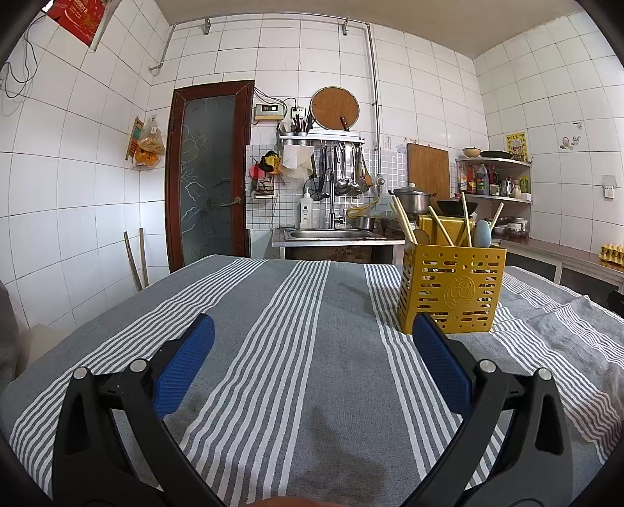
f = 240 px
Check whether the distance from the camera to pixel (x=443, y=240) is below 100 millimetres. Yes or no? No
Of the two, pixel (x=485, y=330) and pixel (x=458, y=174), which is closest to the camera? Pixel (x=485, y=330)
Checking: how far is pixel (x=485, y=330) from pixel (x=411, y=252)? Approx. 181 millimetres
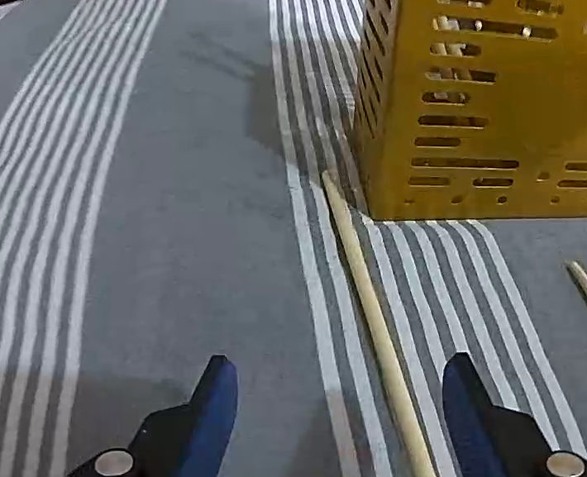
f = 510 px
Check whether the distance from the camera to pixel (x=293, y=10) is below 800 millimetres. Yes or no? Yes
Of the two, pixel (x=35, y=131) and pixel (x=484, y=2), which is closest to the camera? Pixel (x=484, y=2)
Checking: how far is pixel (x=484, y=2) from pixel (x=35, y=131)? Approx. 248 millimetres
